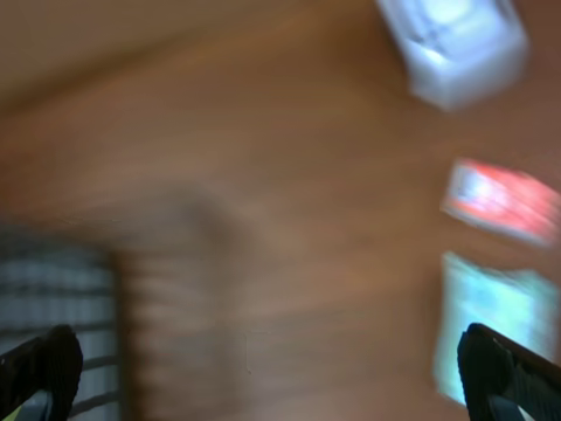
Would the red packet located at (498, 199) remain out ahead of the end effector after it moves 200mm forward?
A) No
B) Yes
B)
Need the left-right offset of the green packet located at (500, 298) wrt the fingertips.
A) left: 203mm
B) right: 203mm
B)
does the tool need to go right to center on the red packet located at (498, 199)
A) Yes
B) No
A)
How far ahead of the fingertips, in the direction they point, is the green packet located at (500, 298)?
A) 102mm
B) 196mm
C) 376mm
B)
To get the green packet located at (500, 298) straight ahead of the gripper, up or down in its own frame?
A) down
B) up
A)
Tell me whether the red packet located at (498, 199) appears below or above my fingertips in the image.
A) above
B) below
A)
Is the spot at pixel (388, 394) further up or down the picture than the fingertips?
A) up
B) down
B)
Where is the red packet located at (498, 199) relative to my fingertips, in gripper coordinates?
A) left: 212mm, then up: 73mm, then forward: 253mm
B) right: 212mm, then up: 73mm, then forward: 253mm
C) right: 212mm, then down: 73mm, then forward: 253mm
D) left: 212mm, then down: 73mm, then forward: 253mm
C)
